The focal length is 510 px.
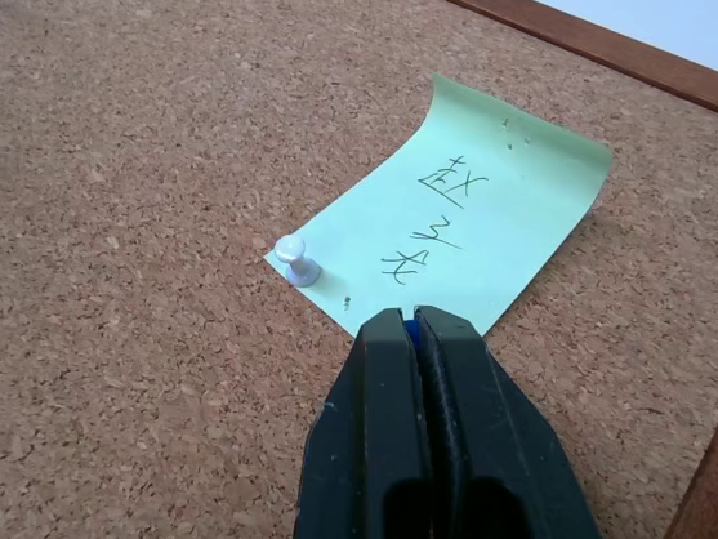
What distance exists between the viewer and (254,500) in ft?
0.296

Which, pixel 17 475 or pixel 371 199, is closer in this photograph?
pixel 17 475

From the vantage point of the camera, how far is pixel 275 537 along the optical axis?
8.7 cm

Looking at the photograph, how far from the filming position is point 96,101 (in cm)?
15.7

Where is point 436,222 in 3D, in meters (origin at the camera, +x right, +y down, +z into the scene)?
(0.020, -0.012, 0.128)

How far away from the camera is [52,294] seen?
116 millimetres

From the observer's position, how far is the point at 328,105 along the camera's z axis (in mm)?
156

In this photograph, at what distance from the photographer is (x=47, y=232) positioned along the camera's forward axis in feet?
0.414

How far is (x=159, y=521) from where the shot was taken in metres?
0.088

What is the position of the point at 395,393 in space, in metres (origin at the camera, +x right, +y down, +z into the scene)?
(0.005, 0.017, 0.069)

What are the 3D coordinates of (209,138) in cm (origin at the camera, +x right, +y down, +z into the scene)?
(-4.3, -3.8, 14.7)

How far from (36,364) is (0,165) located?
6.8cm

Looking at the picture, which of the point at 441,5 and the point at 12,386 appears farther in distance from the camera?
the point at 441,5

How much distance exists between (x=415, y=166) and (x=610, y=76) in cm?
8.1

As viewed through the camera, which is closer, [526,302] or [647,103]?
[526,302]

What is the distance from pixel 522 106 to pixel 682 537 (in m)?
0.120

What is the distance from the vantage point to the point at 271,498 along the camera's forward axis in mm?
91

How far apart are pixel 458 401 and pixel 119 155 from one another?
121 millimetres

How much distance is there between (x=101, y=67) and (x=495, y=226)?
13.8 centimetres

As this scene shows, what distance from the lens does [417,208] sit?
130mm

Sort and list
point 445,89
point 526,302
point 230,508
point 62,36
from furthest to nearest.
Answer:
point 62,36 → point 445,89 → point 526,302 → point 230,508

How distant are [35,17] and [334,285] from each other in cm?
16.4

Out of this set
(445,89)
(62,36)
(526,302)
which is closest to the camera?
(526,302)
